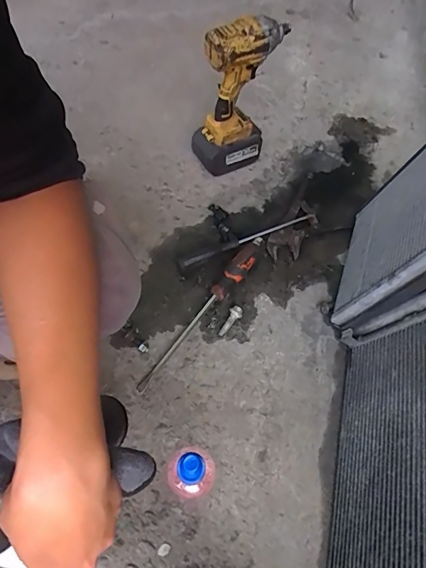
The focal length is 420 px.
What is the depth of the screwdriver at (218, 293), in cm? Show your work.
Edges: (261, 235), (143, 392)
Physical size across the line of sight ~ 30.8 cm
Apparent size = sqrt((261 - 143)**2 + (392 - 235)**2) = 196 px
Distance from the camera = focal length * physical size / apparent size = 420 * 30.8 / 196 = 66.0 cm
